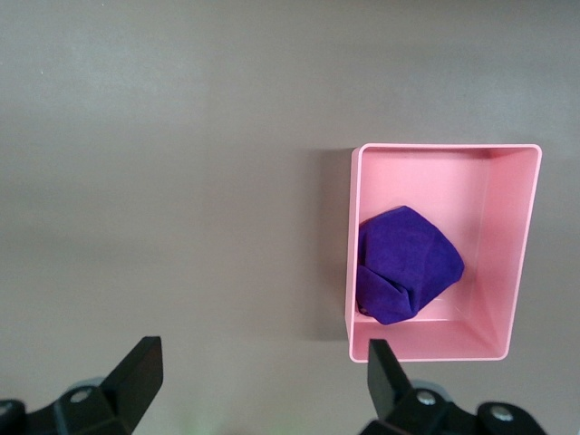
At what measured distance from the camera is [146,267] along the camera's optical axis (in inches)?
23.20

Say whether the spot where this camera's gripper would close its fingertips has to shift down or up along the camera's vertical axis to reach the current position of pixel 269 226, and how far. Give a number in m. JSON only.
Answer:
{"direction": "up", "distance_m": 0.048}

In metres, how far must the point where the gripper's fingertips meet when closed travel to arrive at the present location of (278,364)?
0.520

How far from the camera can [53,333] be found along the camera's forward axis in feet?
2.021

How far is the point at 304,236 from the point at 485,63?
38.2cm

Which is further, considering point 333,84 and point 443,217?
point 443,217

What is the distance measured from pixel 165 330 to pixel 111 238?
0.607 ft

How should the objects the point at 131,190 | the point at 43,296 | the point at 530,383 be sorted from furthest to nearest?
1. the point at 530,383
2. the point at 43,296
3. the point at 131,190

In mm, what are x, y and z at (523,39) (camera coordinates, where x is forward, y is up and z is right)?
(516, 267, 343)

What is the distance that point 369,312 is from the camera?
0.581m

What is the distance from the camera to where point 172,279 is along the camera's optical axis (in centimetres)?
59.5

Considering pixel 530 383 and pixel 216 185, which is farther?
pixel 530 383

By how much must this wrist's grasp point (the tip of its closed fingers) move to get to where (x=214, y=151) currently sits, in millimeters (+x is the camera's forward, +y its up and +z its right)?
(381, 164, -110)

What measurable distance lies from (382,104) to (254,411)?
1.955 ft

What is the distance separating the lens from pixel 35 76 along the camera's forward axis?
1.689ft

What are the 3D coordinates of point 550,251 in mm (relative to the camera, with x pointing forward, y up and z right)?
(598, -56, 445)

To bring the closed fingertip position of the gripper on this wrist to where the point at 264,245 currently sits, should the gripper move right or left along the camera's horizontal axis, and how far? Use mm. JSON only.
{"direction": "left", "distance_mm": 36}

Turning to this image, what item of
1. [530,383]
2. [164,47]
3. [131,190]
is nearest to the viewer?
[164,47]

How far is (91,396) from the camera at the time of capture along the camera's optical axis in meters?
0.106

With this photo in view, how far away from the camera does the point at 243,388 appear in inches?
25.60

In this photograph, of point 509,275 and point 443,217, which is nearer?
point 509,275

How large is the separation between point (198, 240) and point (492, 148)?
1.520 feet

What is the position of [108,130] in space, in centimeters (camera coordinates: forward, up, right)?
(53.5, 13.5, -28.3)

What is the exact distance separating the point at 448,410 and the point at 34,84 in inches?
25.61

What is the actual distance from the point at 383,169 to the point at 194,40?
345 millimetres

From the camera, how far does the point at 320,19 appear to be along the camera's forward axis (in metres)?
0.504

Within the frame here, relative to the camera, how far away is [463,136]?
54.9 centimetres
